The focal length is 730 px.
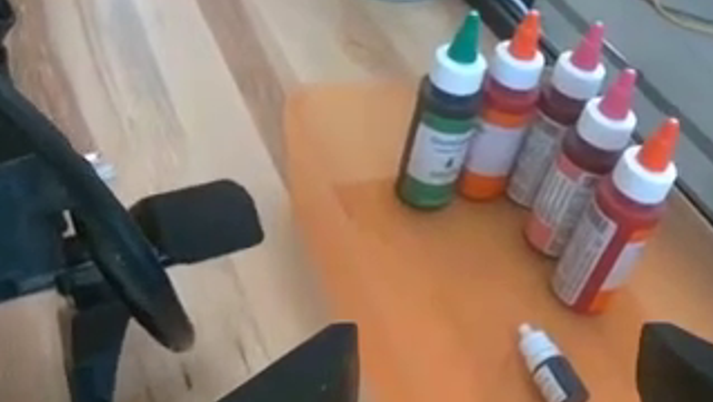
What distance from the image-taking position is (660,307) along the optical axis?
15.61 inches

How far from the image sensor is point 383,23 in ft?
1.904

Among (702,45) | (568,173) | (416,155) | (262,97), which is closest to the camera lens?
(568,173)

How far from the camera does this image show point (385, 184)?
440 millimetres

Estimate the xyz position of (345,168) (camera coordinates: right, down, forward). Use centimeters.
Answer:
(-0.5, -1.9, 43.1)

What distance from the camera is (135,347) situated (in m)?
0.335

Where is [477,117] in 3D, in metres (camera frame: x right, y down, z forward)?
(0.065, -0.044, 0.385)

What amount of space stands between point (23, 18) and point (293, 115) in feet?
0.799

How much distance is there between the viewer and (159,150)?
433 millimetres

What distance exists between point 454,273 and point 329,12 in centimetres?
27.2

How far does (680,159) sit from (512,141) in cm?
177.9

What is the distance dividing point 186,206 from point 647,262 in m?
0.284

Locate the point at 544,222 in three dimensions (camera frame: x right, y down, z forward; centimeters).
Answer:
(10.6, 1.2, 40.1)

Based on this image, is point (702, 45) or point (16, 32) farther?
point (702, 45)

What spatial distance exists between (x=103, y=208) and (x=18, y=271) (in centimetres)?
4.4

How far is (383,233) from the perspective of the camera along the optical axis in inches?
16.13

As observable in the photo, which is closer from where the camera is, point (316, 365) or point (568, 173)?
point (316, 365)

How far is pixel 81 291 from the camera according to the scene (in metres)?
0.252

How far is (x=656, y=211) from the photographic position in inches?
13.33

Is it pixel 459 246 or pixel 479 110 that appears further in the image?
pixel 459 246

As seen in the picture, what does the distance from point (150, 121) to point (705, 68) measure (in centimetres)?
239.3

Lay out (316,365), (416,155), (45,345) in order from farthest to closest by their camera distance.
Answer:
(416,155) → (45,345) → (316,365)

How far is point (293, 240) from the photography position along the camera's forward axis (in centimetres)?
39.6
